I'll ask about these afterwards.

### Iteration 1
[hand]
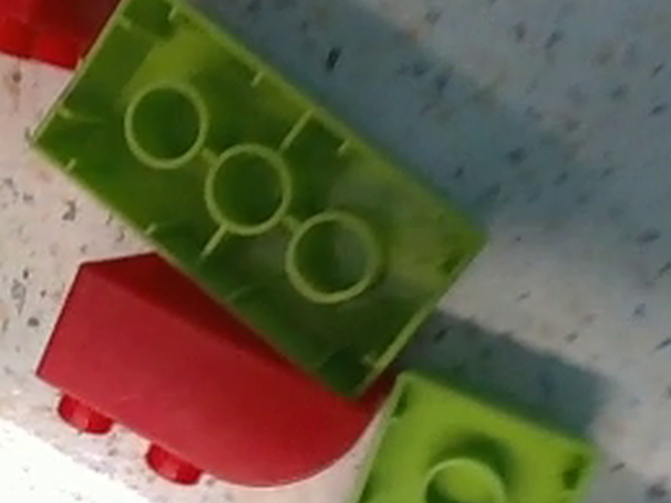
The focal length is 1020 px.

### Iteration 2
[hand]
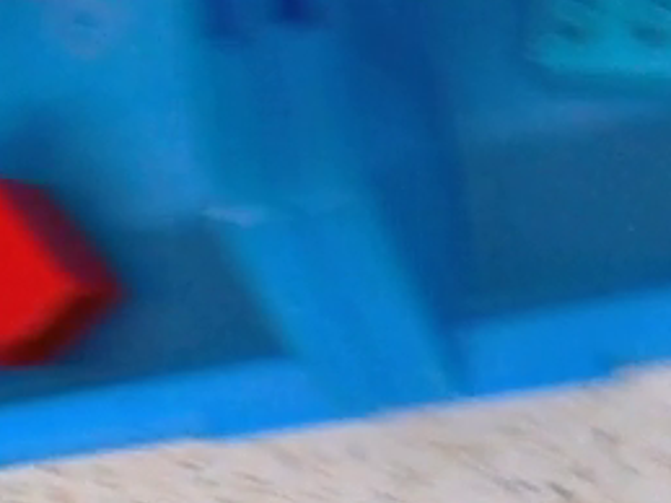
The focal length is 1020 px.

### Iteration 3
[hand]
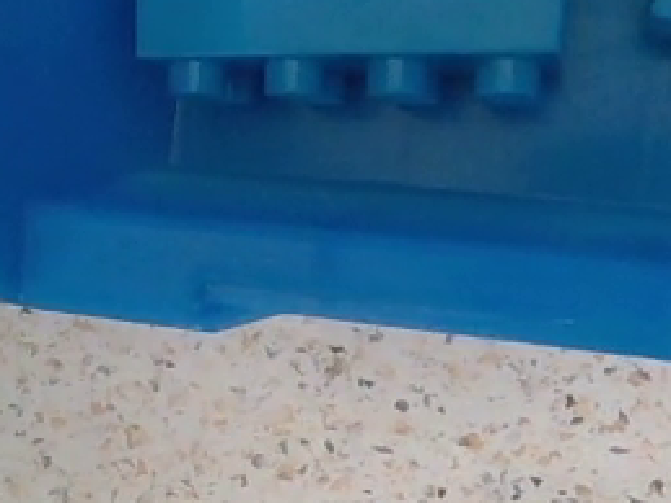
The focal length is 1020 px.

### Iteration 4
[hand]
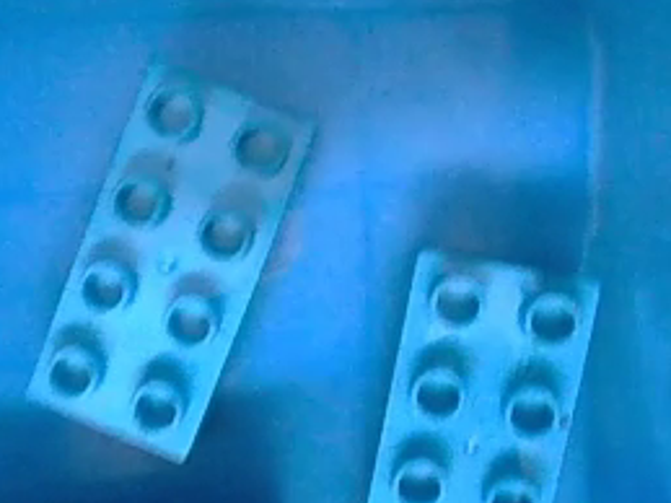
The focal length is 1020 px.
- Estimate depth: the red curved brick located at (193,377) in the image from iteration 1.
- approximately 5.6 in
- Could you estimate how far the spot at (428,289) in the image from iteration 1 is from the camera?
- approximately 6.1 in
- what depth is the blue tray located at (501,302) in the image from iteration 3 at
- approximately 5.1 in
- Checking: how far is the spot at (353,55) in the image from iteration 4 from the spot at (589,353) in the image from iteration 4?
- approximately 2.8 in
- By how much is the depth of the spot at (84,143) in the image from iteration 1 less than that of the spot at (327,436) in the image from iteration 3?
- 1.4 in
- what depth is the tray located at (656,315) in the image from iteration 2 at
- approximately 7.4 in
